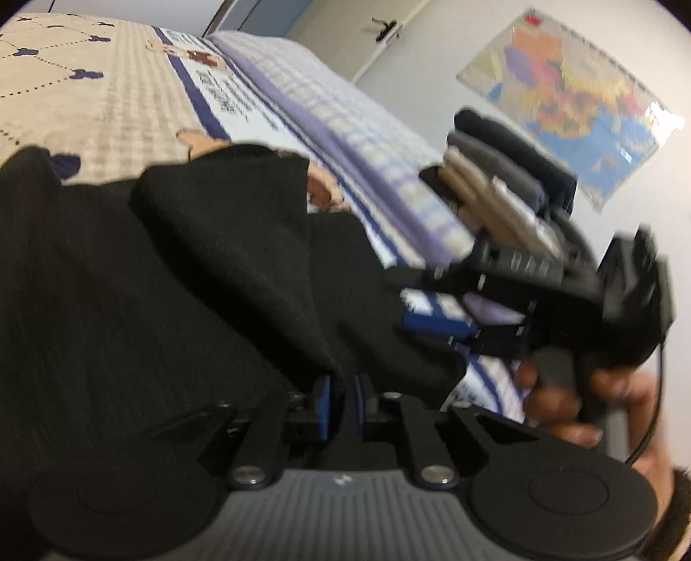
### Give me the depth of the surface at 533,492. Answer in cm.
4.9

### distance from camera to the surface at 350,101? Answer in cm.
64.0

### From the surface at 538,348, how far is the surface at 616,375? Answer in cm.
5.6

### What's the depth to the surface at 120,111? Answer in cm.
25.1

